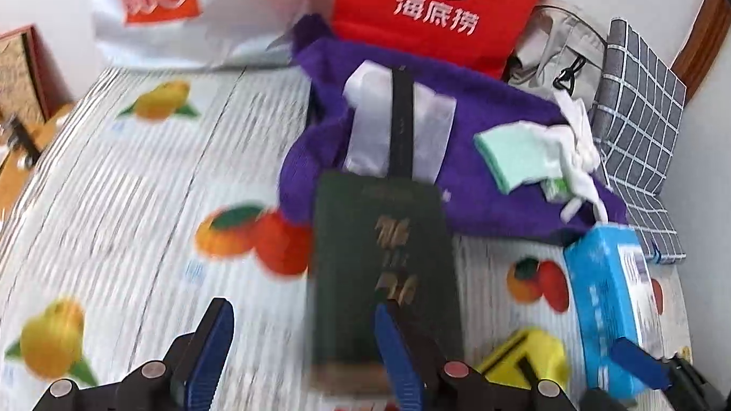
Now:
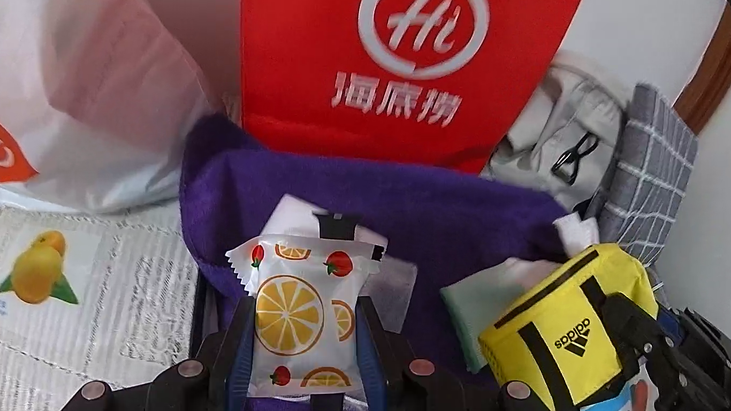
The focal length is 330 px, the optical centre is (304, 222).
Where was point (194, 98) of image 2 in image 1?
[301, 2]
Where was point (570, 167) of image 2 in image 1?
[567, 83]
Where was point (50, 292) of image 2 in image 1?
[172, 115]
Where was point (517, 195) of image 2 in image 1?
[528, 99]
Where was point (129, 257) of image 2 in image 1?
[245, 95]
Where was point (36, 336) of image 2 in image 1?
[152, 143]
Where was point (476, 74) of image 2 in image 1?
[486, 0]
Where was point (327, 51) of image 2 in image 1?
out of view
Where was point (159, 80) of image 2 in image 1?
out of view
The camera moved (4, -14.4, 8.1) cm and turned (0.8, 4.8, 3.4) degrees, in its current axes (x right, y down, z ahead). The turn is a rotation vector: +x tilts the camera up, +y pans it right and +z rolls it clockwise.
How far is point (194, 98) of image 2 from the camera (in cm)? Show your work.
In image 1: (301, 2)
Lens distortion: too large to triangulate
Estimated depth ~ 22.1 cm
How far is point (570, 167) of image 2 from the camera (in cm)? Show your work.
In image 1: (567, 83)
Lens distortion: too large to triangulate
Estimated depth ~ 25.2 cm
